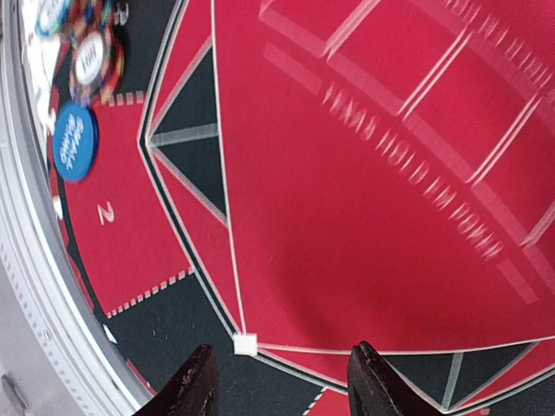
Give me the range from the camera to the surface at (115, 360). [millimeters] Roughly 185 millimeters.
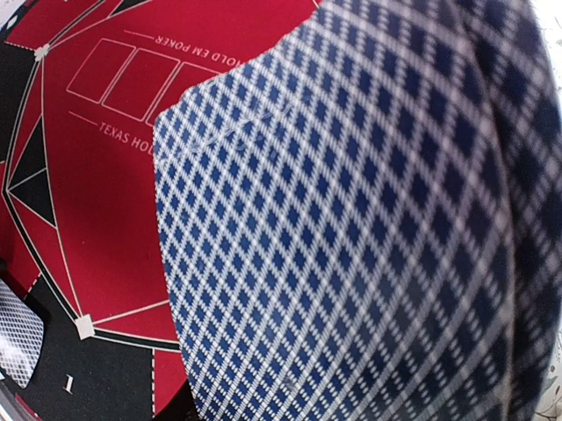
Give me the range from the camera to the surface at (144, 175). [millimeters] Roughly 151 millimeters.
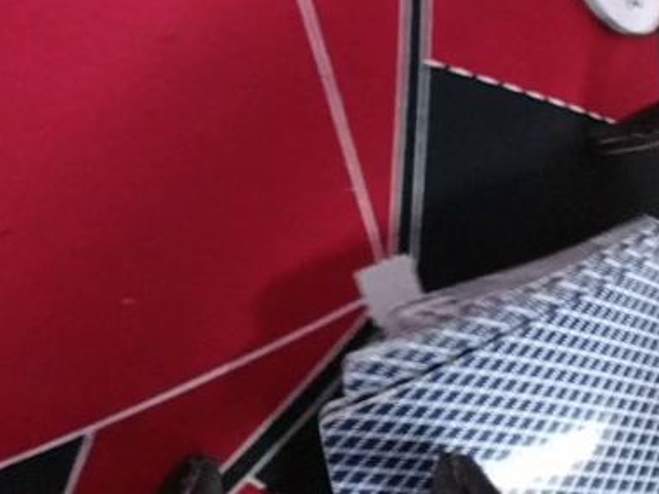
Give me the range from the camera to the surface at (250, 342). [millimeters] Roughly 101 millimeters.
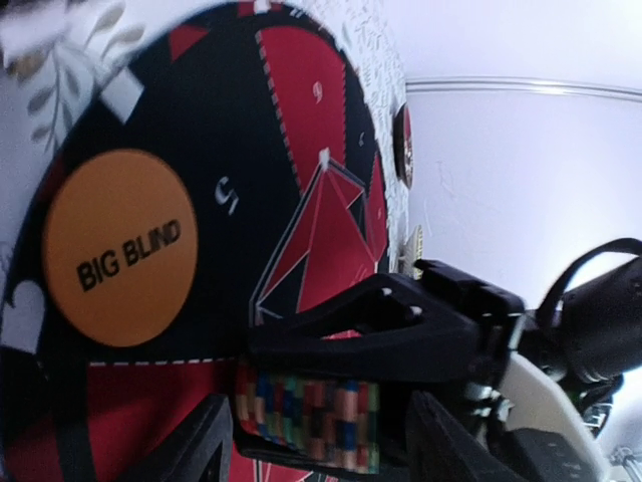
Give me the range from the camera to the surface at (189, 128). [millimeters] Roughly 98 millimeters.
